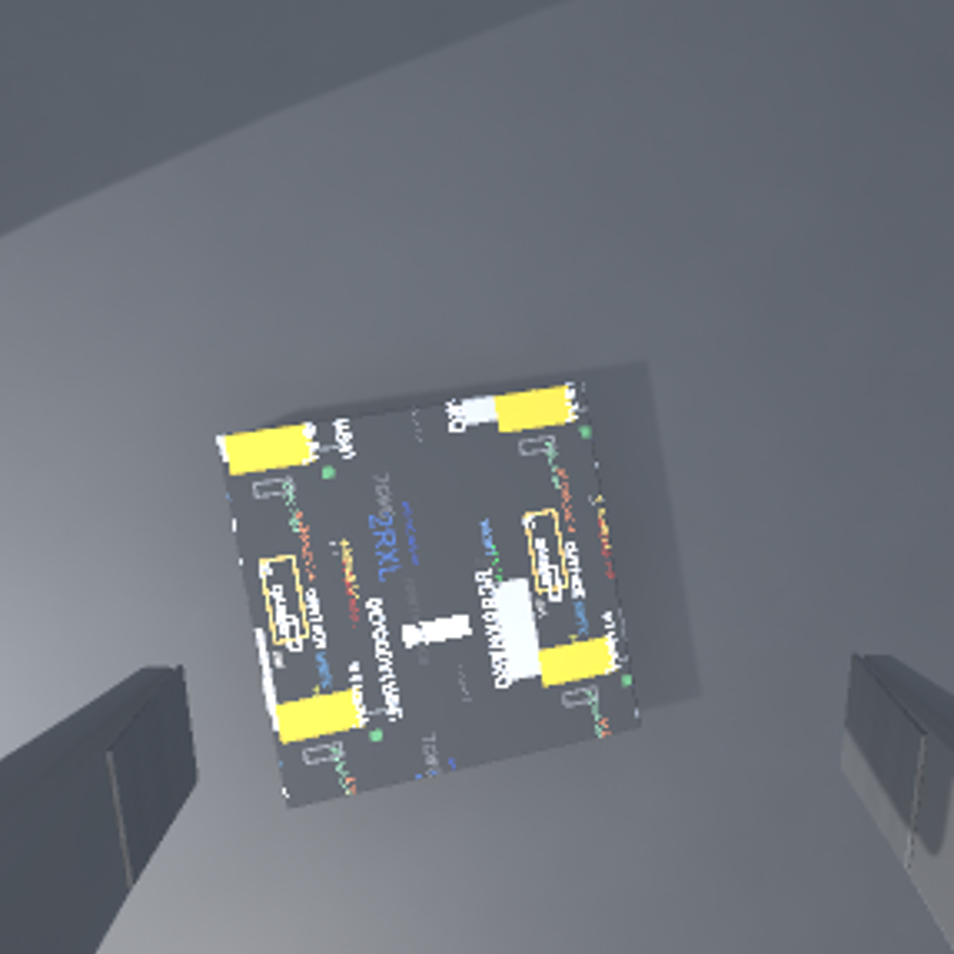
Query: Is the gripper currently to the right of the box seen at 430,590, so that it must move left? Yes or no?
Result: Yes
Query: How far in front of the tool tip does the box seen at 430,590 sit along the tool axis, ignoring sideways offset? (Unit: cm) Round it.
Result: Roughly 22 cm
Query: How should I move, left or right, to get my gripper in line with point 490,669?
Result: Left
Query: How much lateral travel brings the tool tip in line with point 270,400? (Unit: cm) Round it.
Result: 10 cm left
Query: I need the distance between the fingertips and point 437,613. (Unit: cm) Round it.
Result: Roughly 24 cm
